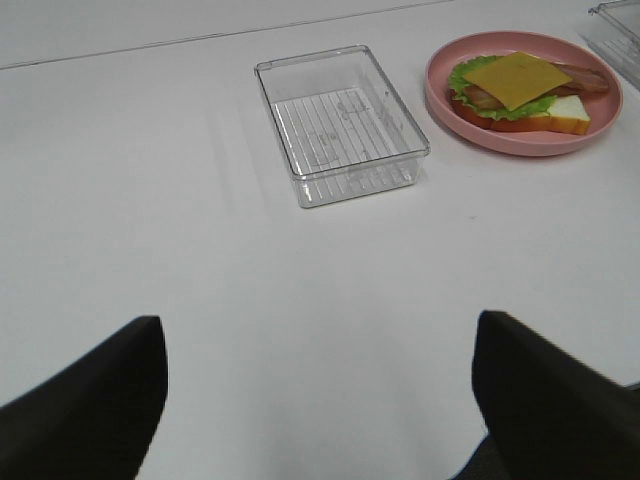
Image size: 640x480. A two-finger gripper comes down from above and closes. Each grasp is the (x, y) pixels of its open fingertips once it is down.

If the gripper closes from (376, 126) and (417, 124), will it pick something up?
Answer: Yes

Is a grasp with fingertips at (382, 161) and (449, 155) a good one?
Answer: No

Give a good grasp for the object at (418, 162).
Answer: [[384, 148], [448, 168]]

